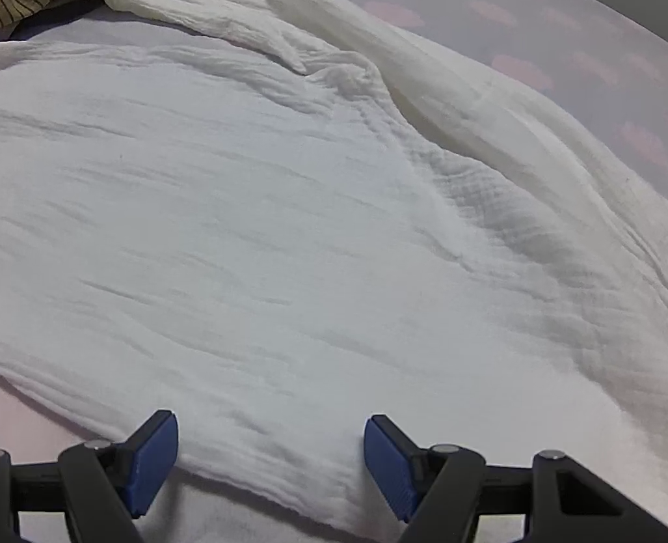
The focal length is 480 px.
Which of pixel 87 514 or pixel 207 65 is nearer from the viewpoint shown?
pixel 87 514

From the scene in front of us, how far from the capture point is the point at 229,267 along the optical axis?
225mm

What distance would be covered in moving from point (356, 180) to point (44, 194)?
0.181 m

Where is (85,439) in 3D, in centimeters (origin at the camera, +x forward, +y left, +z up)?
(16.6, 9.7, -6.5)

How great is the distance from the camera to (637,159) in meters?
0.387

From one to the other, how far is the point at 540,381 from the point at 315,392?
10.6 centimetres

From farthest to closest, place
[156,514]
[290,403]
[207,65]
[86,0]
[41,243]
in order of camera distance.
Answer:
[86,0] > [207,65] > [41,243] > [290,403] > [156,514]

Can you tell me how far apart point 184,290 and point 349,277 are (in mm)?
77

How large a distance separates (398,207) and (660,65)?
726mm

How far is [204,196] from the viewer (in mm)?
253

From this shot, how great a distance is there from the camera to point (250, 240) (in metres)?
0.238

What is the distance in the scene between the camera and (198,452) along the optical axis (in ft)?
0.543

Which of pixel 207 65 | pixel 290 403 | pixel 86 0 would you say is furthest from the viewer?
pixel 86 0

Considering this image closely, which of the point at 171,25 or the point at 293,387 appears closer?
the point at 293,387

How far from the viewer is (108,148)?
26.6cm

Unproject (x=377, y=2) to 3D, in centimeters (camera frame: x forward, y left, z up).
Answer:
(50.0, -5.8, 30.8)

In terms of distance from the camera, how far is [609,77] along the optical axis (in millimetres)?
512

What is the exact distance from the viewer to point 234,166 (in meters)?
0.273

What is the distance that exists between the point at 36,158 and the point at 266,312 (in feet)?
0.604

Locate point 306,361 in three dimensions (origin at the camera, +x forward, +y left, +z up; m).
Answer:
(0.199, 0.011, -0.037)

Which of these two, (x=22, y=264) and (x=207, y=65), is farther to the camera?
(x=207, y=65)

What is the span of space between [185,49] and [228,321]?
27.8 centimetres

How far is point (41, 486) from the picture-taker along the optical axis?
7.5 centimetres
